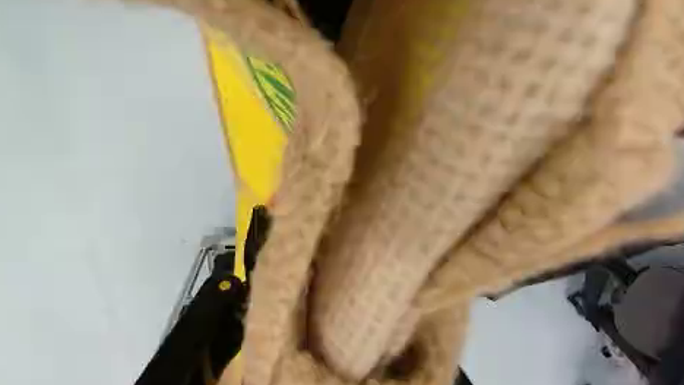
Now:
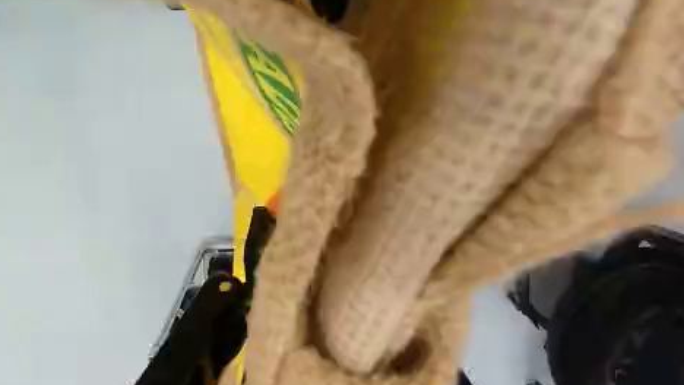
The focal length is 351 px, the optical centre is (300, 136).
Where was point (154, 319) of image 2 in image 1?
[156, 314]
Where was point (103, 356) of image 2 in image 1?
[104, 348]
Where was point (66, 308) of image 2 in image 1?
[60, 300]
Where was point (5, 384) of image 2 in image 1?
[6, 371]
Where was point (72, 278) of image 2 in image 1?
[62, 270]
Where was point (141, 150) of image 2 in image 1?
[126, 127]
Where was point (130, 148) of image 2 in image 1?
[113, 125]
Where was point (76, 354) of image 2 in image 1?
[76, 346]
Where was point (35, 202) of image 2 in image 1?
[11, 187]
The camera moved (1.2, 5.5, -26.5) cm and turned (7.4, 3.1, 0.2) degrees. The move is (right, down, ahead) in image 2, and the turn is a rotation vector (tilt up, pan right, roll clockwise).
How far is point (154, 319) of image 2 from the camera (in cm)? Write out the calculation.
In image 1: (156, 314)
Lens distortion: small
Corrected for the turn = (156, 314) rotated by (-7.4, -3.1, -0.2) degrees = (121, 382)
Parallax in y = 382 - 319 = 63 px
Pixels from centre = 382 - 136 = 246 px
Depth = (focal length * move down - pixels from centre * move ahead) / parallax = (351 * 5.5 - 246 * (-26.5)) / 63 = (1930.5 - (-6519)) / 63 = 8449.5 / 63 = 134.1 cm
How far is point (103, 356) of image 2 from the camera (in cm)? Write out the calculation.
In image 1: (104, 348)
Lens distortion: small
Corrected for the turn = (104, 348) rotated by (-7.4, -3.1, -0.2) degrees = (58, 426)
Parallax in y = 426 - 356 = 70 px
Pixels from centre = 426 - 136 = 290 px
Depth = (focal length * move down - pixels from centre * move ahead) / parallax = (351 * 5.5 - 290 * (-26.5)) / 70 = (1930.5 - (-7685)) / 70 = 9615.5 / 70 = 137.4 cm
